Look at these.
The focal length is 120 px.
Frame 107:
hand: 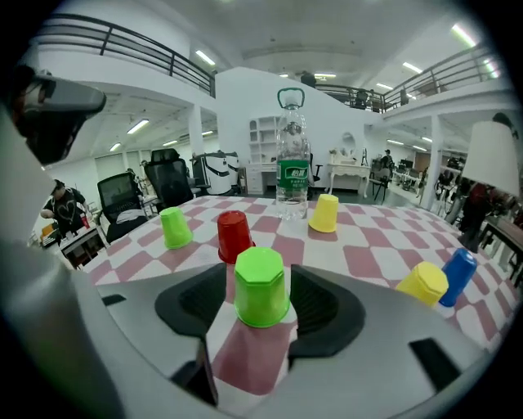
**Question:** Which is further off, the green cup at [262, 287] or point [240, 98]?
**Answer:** point [240, 98]

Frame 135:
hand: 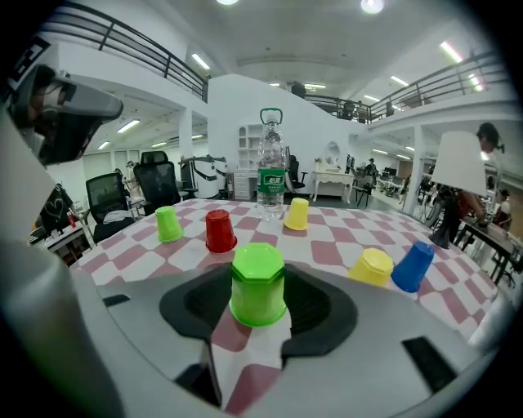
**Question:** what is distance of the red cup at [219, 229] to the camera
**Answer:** 0.24m

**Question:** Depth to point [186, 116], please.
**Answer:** 2.32m

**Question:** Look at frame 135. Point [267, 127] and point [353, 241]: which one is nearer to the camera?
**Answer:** point [353, 241]

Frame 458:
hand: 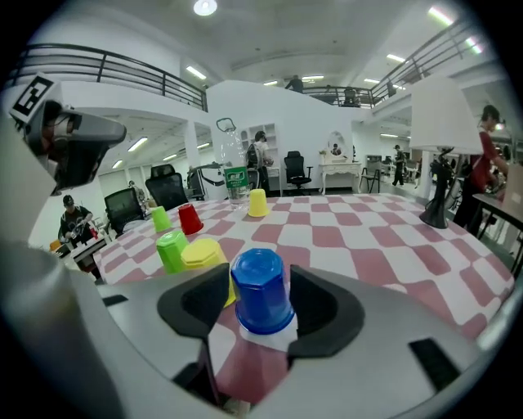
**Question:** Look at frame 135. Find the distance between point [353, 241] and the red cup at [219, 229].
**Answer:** 0.34m

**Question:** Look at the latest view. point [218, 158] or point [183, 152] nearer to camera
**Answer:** point [218, 158]

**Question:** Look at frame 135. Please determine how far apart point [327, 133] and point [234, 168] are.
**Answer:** 2.66m

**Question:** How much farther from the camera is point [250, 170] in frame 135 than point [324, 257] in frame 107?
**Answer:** 2.65m

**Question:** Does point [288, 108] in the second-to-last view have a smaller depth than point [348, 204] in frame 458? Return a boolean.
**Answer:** false

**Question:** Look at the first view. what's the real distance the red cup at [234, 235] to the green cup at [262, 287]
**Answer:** 0.11m

